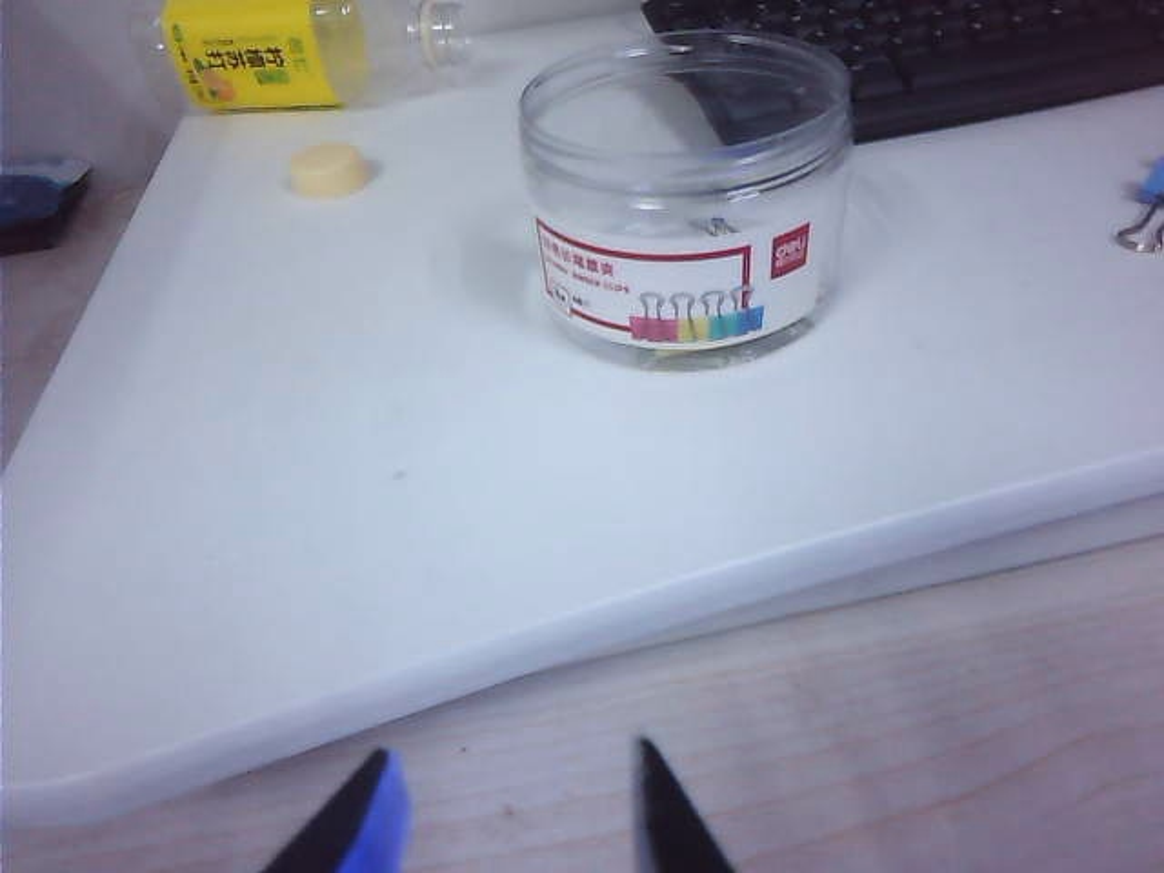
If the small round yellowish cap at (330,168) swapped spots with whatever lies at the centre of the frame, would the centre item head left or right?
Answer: left
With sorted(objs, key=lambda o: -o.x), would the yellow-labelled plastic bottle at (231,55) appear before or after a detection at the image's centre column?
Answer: after
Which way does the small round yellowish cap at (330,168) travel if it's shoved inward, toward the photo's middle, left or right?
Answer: right
